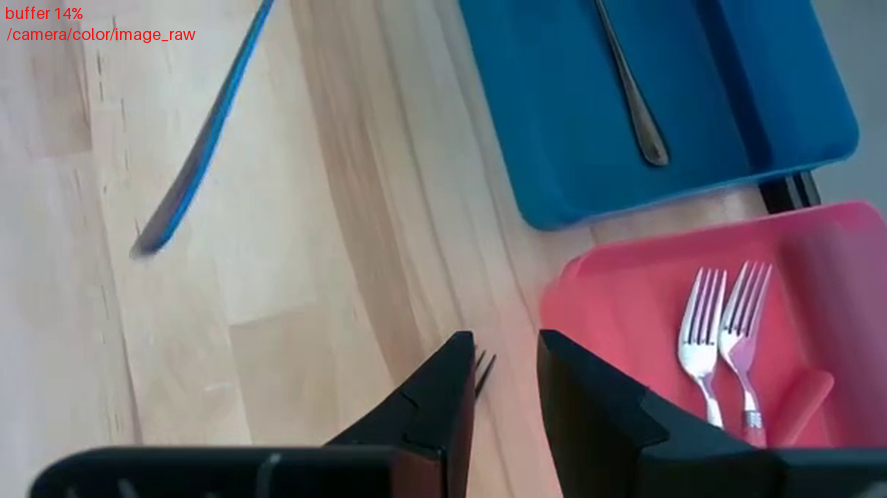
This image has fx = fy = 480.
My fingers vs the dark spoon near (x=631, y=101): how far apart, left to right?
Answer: Right 3.7 inches
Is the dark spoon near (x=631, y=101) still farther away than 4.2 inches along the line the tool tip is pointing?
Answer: Yes
